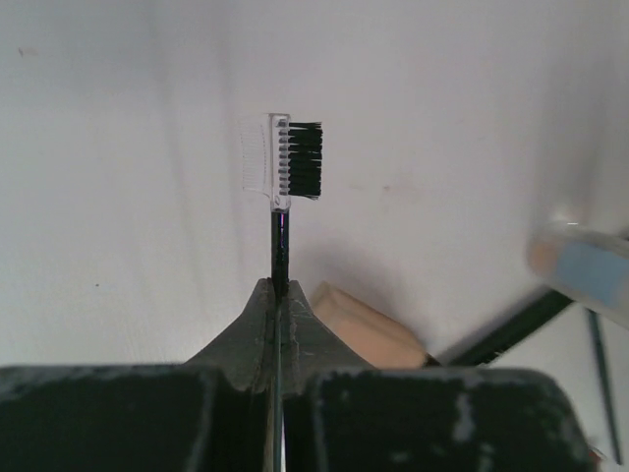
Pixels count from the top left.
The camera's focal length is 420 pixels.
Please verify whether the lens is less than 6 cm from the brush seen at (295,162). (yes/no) No
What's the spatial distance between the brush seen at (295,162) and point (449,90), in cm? 14
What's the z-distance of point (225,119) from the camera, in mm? 204
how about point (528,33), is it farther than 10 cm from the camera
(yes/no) Yes
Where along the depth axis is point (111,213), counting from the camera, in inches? 8
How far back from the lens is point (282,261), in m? 0.14
